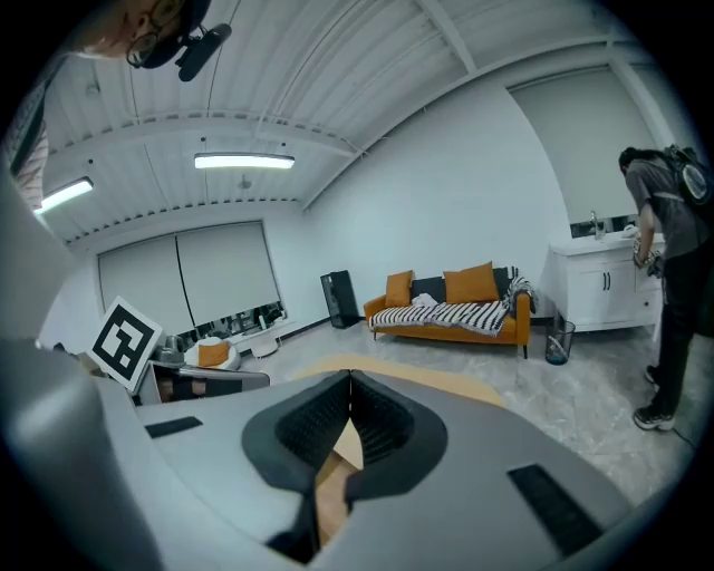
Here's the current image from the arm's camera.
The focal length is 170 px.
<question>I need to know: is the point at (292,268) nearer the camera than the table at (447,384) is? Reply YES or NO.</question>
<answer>NO.</answer>
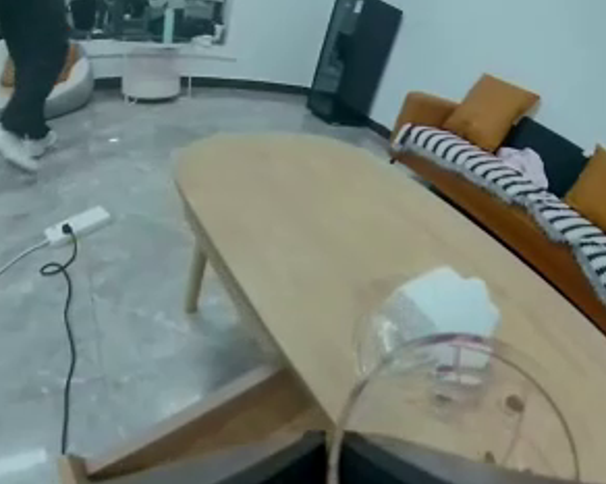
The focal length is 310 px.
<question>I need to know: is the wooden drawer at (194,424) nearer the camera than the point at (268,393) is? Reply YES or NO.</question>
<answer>YES.</answer>
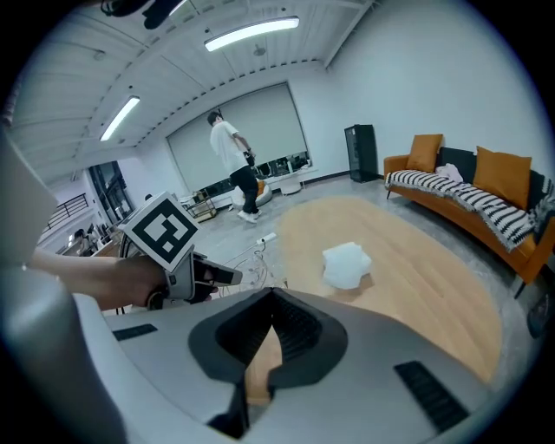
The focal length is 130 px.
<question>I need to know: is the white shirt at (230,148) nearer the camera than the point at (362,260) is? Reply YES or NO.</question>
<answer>NO.</answer>
